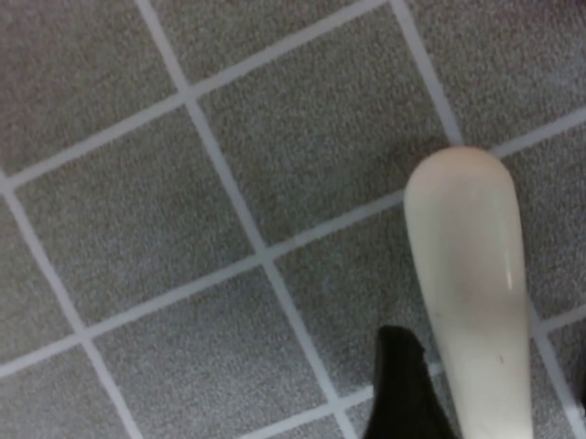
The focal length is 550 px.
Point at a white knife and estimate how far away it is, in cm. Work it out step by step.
Location: (472, 294)
Endpoints: (424, 301), (526, 288)
Apparent span = √((526 - 424)² + (301 - 288)²) = 103 px
Physical span ≈ 2.1 cm
Depth = focal length × physical span / apparent span = 550 × 2.1 / 103 = 11.2 cm
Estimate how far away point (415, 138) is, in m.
0.125
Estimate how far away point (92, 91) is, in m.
0.131
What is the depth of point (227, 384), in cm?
13.7
